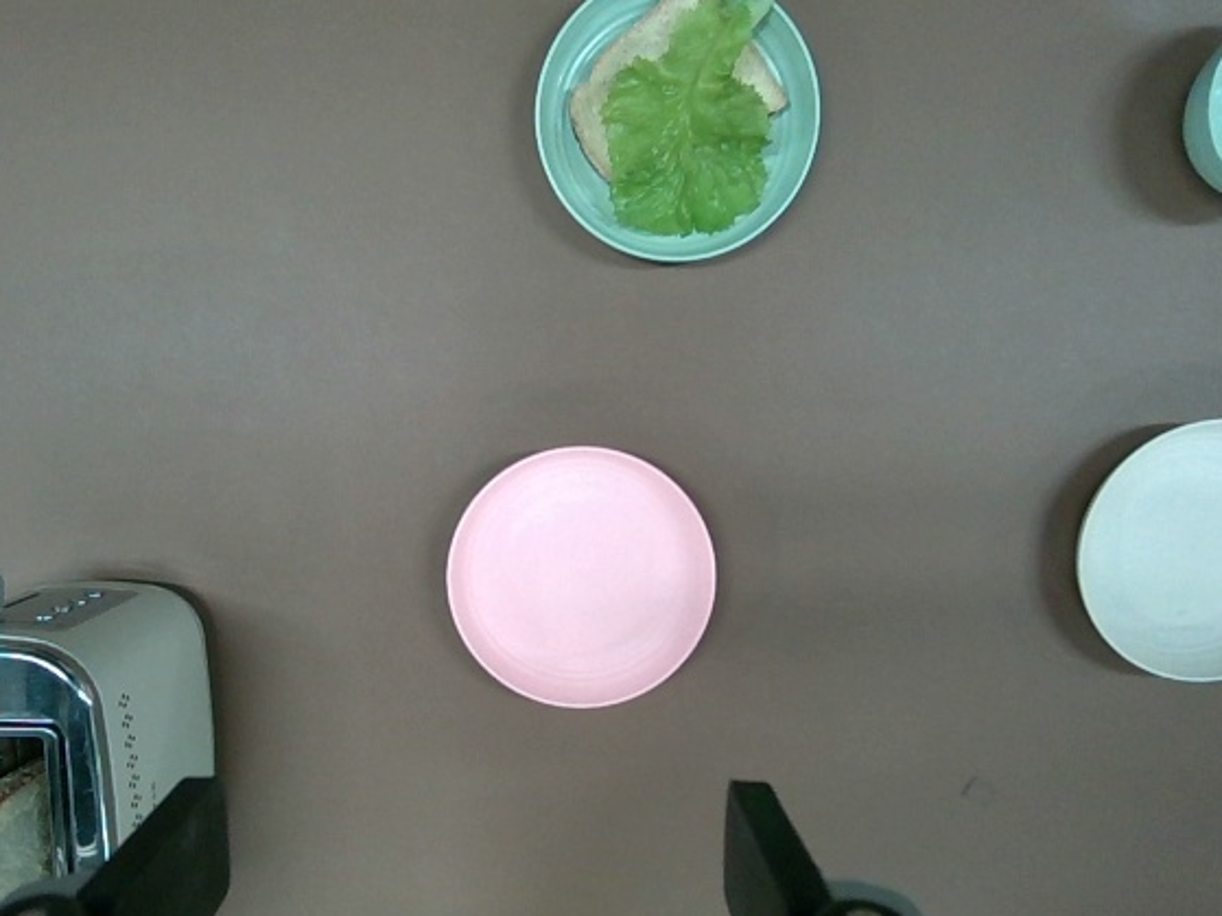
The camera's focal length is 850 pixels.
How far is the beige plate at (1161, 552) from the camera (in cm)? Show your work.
Actual span ≈ 17.5 cm
Edge pixels: (1148, 440), (1148, 672)
Span in the image = 672 − 440 = 232 px
Distance = focal length × actual span / span in the image = 850 × 17.5 / 232 = 64.1 cm
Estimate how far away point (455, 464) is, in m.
0.641
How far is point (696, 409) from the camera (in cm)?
63.5
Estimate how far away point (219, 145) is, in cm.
61.1
